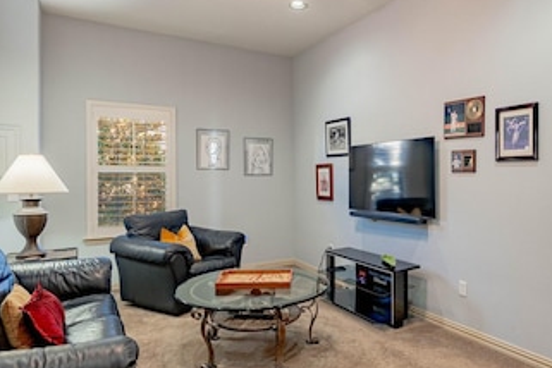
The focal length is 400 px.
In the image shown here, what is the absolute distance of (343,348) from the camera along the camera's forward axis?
9.61 feet

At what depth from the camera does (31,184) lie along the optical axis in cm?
328

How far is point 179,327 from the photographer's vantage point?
11.3ft

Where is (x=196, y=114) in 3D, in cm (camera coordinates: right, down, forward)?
(-94, -87, 520)

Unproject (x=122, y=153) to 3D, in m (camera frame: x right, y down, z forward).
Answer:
(-1.71, -0.34, 4.87)

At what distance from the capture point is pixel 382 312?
136 inches

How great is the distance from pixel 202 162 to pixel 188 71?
114 centimetres

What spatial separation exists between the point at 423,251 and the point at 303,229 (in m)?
2.24

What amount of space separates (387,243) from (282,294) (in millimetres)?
1580

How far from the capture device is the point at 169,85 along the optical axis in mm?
5057

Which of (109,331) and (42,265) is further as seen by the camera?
(42,265)

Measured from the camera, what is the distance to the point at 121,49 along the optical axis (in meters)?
4.82

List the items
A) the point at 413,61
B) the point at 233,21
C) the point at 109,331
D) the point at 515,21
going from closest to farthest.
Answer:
the point at 109,331 → the point at 515,21 → the point at 413,61 → the point at 233,21

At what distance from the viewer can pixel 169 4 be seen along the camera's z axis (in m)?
4.11

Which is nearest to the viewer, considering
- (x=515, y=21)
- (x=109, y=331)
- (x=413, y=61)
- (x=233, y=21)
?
(x=109, y=331)

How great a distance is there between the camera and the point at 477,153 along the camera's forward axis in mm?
2968

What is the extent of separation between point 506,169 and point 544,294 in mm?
887

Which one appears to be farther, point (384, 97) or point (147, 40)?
point (147, 40)

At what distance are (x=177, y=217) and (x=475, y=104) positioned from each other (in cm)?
319

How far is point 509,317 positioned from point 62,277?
3144 millimetres

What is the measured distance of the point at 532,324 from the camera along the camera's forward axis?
254 cm

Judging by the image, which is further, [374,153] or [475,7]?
[374,153]

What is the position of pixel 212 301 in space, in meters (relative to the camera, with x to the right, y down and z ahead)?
(-0.39, 0.77, 2.65)
